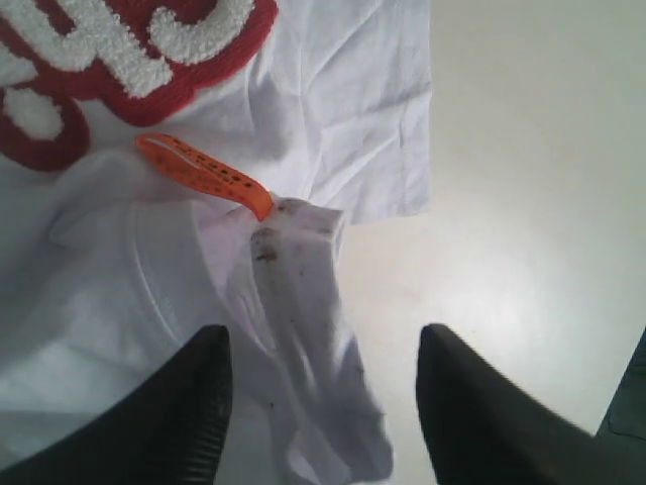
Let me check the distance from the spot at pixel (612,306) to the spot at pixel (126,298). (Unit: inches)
approx. 18.1 in

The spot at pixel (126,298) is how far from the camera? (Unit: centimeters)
approx. 15.1 cm

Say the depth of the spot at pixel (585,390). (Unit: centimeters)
approx. 47.7 cm

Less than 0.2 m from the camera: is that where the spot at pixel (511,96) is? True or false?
false

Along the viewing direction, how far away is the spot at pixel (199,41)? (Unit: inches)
approx. 8.3 in

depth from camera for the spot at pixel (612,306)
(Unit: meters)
approx. 0.468 m

